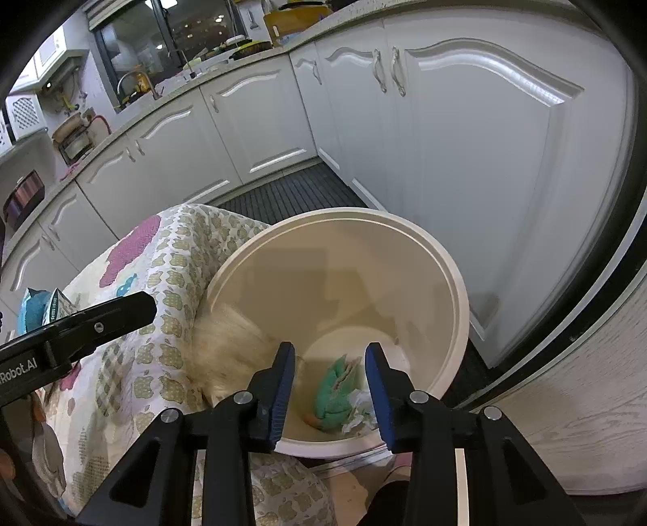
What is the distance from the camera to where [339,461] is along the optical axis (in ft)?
1.521

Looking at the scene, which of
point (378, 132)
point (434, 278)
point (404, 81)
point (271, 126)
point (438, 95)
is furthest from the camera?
point (271, 126)

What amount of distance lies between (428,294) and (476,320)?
31.6 centimetres

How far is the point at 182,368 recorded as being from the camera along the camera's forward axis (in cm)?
15.1

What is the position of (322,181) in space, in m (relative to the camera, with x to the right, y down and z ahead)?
(-0.012, -0.540, 1.185)

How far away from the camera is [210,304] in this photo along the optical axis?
0.808ft

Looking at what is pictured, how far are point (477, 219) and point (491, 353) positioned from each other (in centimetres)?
29.7

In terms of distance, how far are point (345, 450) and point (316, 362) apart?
0.284m

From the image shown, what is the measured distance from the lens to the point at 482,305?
0.441 meters

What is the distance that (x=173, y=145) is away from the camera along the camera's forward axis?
964mm

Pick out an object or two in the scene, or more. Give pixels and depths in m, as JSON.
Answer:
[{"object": "beige round bin", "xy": [457, 283], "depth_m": 0.196}]

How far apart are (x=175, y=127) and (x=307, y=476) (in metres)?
1.424

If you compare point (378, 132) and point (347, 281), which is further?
point (378, 132)

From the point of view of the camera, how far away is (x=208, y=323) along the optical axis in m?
0.221

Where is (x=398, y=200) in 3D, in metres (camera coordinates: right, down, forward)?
(0.201, -0.239, 0.634)

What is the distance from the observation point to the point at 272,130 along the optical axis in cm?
111.1

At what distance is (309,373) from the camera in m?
0.404

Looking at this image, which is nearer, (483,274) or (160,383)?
(160,383)
